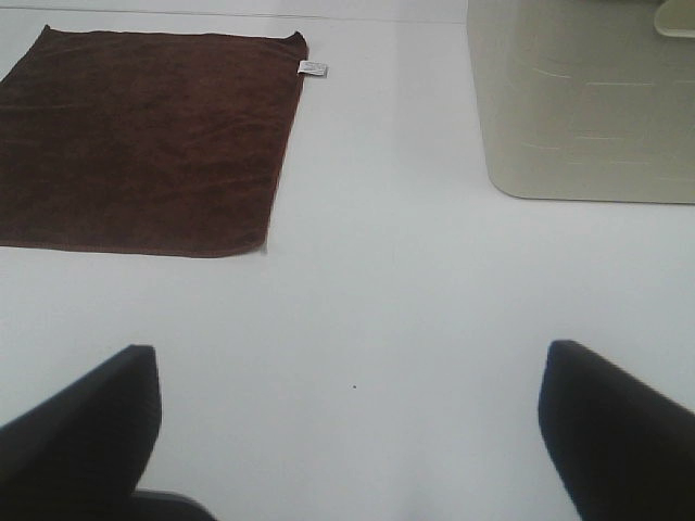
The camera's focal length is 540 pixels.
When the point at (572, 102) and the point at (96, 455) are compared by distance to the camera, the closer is the point at (96, 455).
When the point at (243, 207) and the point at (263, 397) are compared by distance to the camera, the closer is the point at (263, 397).
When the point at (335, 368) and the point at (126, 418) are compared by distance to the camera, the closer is the point at (126, 418).
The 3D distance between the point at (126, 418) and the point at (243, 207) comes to 0.32 m.
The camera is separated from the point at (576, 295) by 0.37 m.
